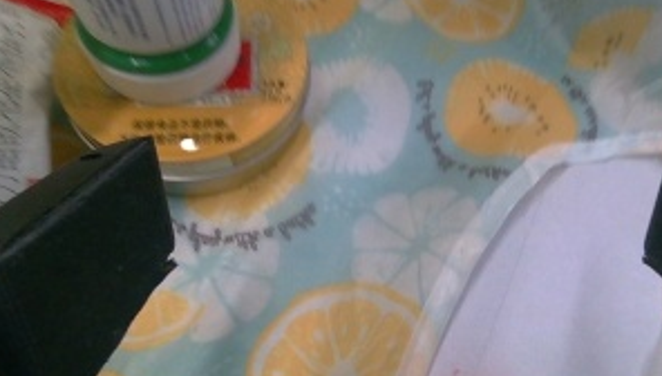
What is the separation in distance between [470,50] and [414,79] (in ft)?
0.087

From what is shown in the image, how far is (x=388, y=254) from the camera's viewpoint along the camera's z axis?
142 mm

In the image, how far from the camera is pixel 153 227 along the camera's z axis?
8.0 centimetres

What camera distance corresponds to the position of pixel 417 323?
0.425ft

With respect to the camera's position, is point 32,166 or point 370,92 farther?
point 370,92

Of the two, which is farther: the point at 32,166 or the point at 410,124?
the point at 410,124

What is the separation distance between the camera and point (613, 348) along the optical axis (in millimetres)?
137

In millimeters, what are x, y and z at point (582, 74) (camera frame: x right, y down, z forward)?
(93, -42, 173)

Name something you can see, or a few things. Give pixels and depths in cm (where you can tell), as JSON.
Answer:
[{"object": "green band", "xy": [180, 57]}, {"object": "round yellow tin", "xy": [197, 119], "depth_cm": 13.6}]

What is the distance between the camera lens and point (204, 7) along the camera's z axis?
4.70 inches

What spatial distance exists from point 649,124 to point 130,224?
169mm

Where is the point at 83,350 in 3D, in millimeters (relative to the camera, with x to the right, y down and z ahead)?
(-33, 22, 67)

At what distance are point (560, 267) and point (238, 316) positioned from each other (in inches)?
3.89

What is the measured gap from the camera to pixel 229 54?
5.37 inches

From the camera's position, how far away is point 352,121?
6.40 inches

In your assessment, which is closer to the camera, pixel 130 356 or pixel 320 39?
pixel 130 356

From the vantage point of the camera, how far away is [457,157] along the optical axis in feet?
0.520

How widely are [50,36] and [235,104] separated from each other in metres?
0.058
